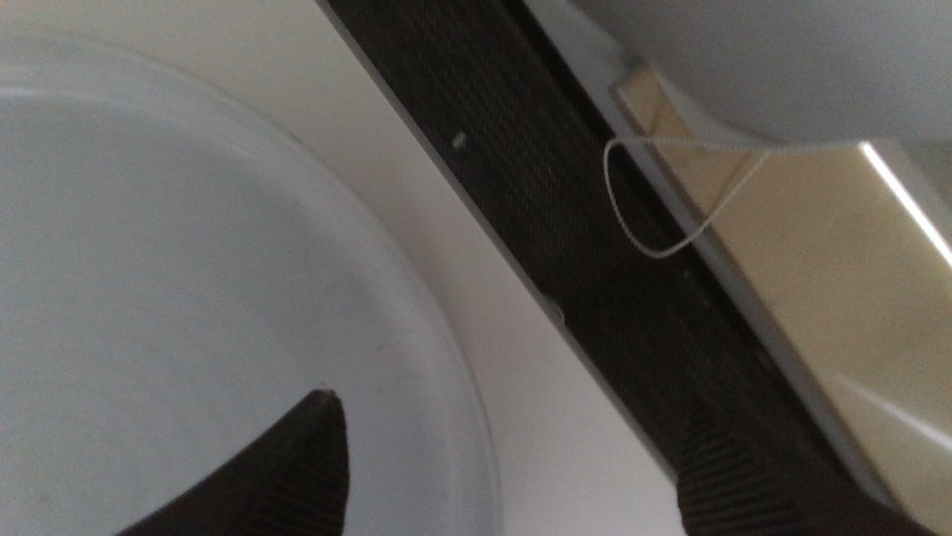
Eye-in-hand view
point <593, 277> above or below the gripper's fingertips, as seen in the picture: above
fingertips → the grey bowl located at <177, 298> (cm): 7.8
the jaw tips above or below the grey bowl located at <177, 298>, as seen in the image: below
